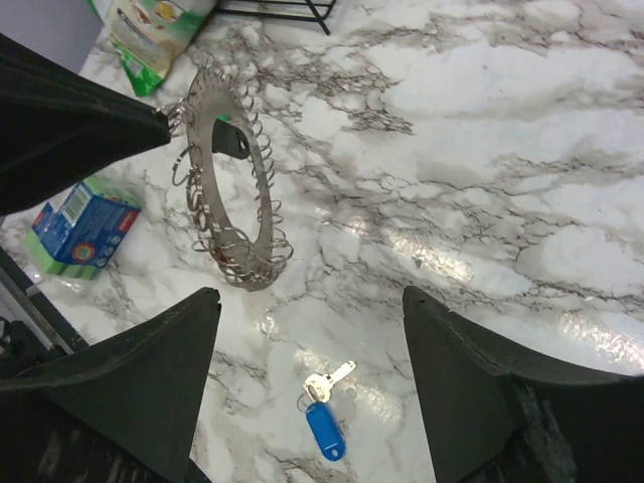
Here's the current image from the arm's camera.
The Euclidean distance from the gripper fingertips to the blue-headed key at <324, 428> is 23 cm.
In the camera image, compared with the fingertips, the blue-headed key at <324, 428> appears lower.
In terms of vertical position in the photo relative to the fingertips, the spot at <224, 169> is further up.
